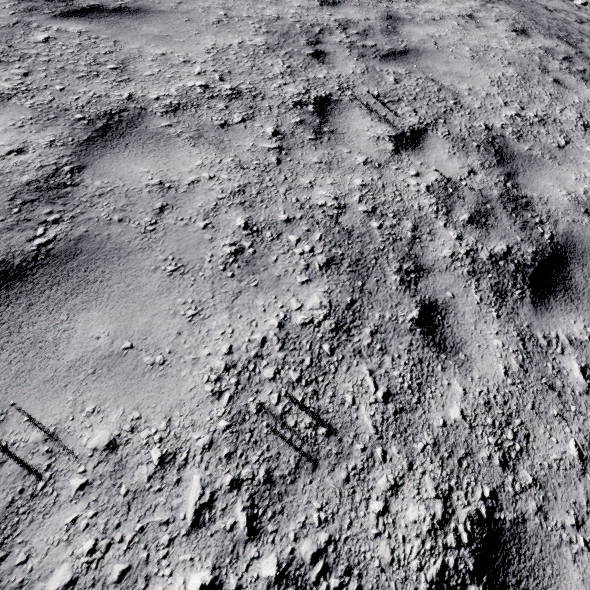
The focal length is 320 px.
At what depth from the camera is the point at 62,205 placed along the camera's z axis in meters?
2.28

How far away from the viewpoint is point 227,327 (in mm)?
1979

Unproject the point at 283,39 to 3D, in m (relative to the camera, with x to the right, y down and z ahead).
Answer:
(-0.16, -3.58, 4.46)

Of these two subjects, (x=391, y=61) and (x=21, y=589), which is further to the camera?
(x=391, y=61)

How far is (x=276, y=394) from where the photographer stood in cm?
181

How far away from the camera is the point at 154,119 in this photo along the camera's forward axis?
9.82ft

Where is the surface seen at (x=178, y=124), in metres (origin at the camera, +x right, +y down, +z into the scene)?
(-1.09, -1.60, 3.01)

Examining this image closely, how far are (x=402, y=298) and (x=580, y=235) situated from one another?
7.18 ft

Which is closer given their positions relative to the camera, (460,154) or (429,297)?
(429,297)

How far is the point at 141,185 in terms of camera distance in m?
2.51

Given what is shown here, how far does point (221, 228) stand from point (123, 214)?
696 millimetres

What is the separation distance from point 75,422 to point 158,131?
249 cm

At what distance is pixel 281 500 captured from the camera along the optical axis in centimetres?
154

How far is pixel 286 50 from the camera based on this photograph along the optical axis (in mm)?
4282

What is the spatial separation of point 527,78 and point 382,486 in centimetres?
655

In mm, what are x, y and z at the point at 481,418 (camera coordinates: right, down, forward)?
(1121, 741, 1908)

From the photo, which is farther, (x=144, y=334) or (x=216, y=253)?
(x=216, y=253)

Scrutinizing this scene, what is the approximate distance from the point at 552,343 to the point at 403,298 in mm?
1125

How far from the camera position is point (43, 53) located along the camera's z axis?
10.8ft

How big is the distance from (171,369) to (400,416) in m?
1.33

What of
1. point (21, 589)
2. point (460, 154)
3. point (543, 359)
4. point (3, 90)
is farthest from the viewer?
point (460, 154)

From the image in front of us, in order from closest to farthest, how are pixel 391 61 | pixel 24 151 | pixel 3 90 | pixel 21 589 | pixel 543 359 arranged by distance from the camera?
pixel 21 589 → pixel 543 359 → pixel 24 151 → pixel 3 90 → pixel 391 61

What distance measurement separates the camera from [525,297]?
8.20 ft
